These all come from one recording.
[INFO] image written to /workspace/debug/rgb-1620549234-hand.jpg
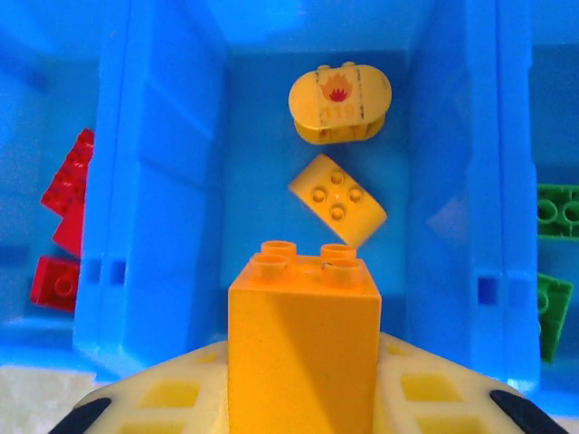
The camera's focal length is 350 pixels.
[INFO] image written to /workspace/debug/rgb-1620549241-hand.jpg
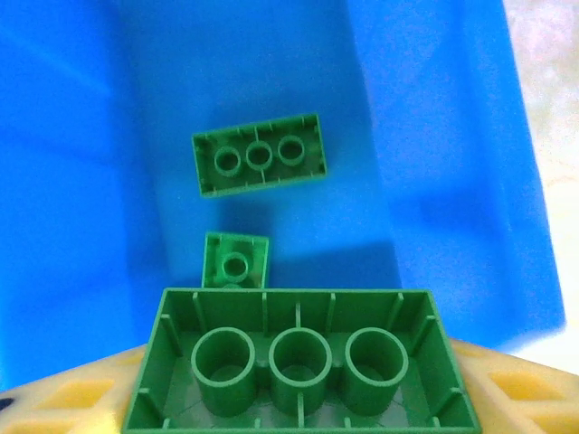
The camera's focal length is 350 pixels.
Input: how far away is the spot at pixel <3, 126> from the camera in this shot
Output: 10.5 centimetres.
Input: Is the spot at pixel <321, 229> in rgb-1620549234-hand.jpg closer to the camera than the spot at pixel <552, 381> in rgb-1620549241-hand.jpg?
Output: No.
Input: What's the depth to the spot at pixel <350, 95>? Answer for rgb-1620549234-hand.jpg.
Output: 21.6 centimetres.
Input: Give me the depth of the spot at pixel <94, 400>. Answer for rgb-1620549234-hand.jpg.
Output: 6.2 centimetres.
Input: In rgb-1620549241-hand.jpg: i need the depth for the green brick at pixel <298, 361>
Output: 8.1 centimetres.
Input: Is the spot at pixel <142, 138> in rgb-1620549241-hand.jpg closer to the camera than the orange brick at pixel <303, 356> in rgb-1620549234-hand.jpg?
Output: No.
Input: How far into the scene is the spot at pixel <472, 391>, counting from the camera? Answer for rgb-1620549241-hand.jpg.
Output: 6.6 centimetres.
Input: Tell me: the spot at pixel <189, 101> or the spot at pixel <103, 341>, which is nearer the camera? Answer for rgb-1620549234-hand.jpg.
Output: The spot at pixel <103, 341>.
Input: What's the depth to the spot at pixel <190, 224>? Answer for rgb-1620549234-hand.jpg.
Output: 19.8 centimetres.
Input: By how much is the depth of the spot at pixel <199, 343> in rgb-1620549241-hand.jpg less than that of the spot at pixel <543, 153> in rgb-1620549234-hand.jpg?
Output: 15.9 centimetres.
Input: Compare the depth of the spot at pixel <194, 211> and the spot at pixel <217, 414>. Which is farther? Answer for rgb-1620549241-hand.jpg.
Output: The spot at pixel <194, 211>.
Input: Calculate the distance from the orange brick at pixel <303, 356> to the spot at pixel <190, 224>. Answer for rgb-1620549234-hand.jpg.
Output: 14.4 centimetres.
